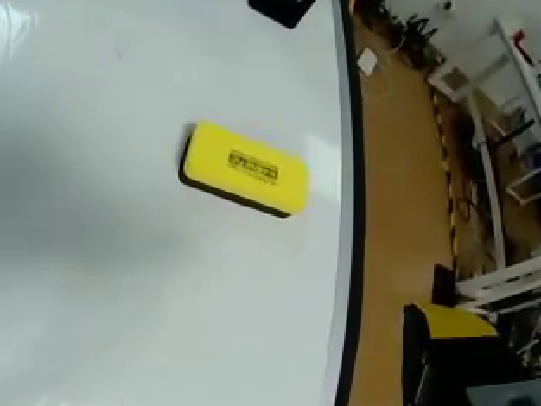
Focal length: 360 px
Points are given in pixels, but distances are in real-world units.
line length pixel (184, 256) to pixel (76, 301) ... 3.5 in
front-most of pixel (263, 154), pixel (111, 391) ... pixel (111, 391)
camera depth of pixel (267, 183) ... 11.8 in
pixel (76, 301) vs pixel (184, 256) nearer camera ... pixel (76, 301)
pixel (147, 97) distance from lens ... 11.7 in
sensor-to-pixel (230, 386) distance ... 10.0 in
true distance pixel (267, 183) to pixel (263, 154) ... 1.0 in
